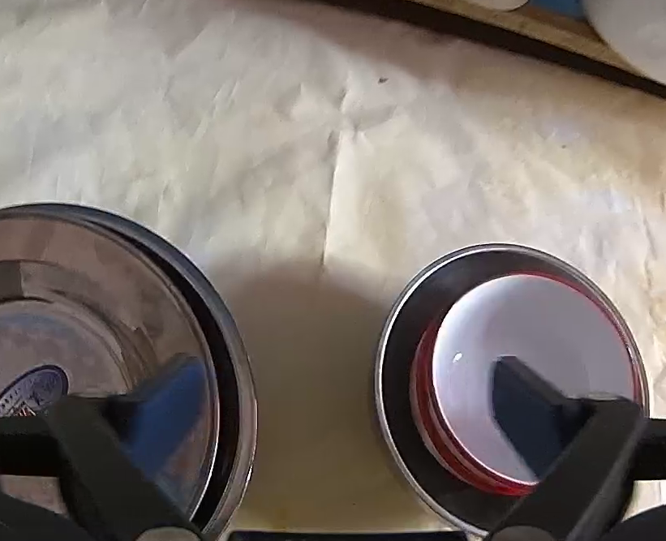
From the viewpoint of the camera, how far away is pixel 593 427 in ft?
0.29

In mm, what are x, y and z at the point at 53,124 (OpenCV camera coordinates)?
(-143, -72, 281)

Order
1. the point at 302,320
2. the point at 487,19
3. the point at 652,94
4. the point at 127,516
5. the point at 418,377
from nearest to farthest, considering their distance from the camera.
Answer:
the point at 127,516 → the point at 418,377 → the point at 302,320 → the point at 487,19 → the point at 652,94

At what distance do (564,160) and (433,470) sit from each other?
0.22 meters

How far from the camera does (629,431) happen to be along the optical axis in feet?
0.29

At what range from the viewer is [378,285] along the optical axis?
284 millimetres

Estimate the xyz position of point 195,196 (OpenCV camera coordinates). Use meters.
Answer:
(-0.066, -0.035, 0.284)

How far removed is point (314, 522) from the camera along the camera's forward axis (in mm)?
232

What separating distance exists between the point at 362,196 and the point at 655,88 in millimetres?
219

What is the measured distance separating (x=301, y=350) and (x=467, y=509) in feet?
0.33

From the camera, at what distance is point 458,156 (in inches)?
13.02

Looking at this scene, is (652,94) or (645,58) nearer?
(645,58)

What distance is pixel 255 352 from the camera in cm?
25.8

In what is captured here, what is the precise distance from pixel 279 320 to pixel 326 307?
0.02m

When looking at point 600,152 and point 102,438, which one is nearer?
point 102,438

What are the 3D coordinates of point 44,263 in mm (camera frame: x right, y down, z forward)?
(-119, -1, 231)

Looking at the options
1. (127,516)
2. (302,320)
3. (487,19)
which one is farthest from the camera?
(487,19)

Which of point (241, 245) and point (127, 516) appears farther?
point (241, 245)

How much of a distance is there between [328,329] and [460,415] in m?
0.08

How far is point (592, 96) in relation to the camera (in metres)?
0.35

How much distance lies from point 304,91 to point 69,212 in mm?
150

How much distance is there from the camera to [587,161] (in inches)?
13.75

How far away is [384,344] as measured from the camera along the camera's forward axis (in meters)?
0.22
